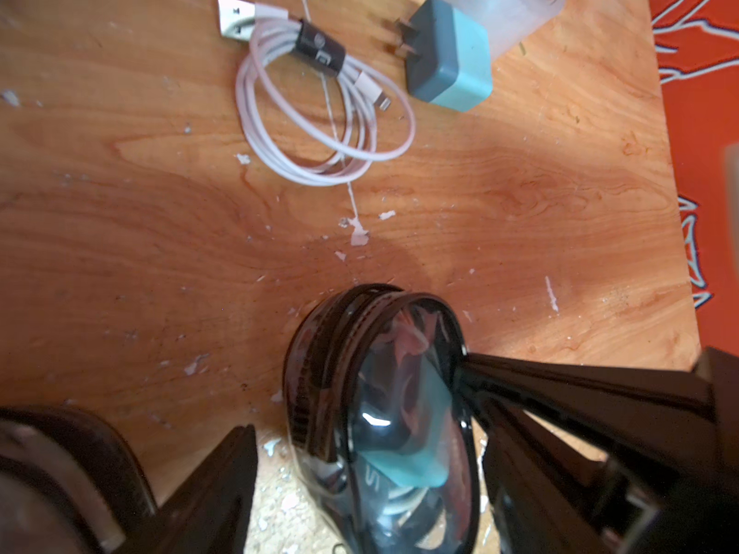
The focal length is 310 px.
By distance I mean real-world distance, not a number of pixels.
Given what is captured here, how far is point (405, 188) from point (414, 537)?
0.140 meters

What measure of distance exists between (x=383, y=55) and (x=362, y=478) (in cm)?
18.4

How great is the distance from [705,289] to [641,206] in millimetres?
279

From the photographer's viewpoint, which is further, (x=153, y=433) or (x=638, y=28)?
(x=638, y=28)

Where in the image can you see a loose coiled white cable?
(324, 111)

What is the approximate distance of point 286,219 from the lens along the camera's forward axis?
0.427ft

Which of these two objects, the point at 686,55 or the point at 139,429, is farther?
the point at 686,55

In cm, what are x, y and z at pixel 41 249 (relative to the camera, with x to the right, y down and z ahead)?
(-9.5, -0.7, 9.1)

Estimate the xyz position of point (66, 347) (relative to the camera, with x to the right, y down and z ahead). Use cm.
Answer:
(-8.8, 1.9, 9.2)

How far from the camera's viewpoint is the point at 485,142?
8.14 inches

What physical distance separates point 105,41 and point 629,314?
0.424m

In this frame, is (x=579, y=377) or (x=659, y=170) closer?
(x=579, y=377)

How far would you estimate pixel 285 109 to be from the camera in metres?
0.123

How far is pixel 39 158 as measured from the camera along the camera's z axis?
0.092 meters

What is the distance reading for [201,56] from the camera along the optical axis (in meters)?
0.117

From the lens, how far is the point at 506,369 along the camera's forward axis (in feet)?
0.385

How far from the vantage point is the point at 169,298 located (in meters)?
0.106

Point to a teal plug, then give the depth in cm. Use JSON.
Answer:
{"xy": [448, 57], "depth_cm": 15.6}

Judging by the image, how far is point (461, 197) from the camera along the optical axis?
189 millimetres
